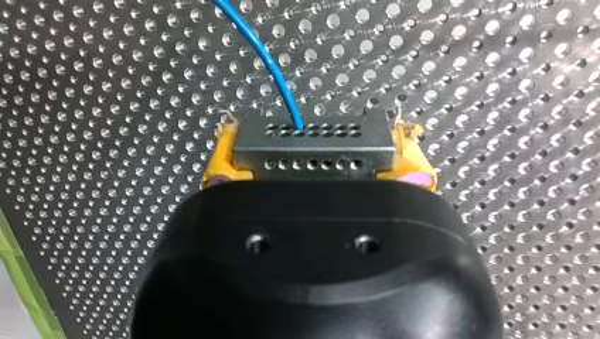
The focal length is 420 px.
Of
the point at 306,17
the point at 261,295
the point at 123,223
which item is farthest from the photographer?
the point at 123,223

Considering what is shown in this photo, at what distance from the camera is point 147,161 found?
390 millimetres

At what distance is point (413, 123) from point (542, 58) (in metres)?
0.089

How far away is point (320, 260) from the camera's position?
0.073 meters

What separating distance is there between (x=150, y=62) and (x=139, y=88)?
0.026 meters

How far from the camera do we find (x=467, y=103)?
11.58 inches

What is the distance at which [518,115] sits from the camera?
0.949ft

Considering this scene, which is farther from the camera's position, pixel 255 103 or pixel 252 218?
pixel 255 103

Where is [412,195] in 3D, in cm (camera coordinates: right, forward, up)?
(2.3, 8.8, -0.4)

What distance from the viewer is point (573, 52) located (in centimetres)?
26.4

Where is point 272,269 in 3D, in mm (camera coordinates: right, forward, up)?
(-5, 72, -16)

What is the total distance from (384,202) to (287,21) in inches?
9.58

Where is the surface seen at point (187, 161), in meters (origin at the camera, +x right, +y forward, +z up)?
(-0.099, 0.376, 0.011)

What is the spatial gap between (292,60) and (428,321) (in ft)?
0.874

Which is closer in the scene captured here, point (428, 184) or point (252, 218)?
point (252, 218)

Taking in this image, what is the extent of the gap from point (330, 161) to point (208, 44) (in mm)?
233

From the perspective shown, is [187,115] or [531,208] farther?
[187,115]

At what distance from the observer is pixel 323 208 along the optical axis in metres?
0.084

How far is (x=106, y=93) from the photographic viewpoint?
36.4cm

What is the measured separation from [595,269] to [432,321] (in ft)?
1.104

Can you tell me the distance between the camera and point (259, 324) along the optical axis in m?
0.067

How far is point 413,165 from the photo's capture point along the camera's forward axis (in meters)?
0.124

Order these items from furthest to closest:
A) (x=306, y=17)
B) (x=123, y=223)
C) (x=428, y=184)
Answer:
(x=123, y=223) > (x=306, y=17) > (x=428, y=184)
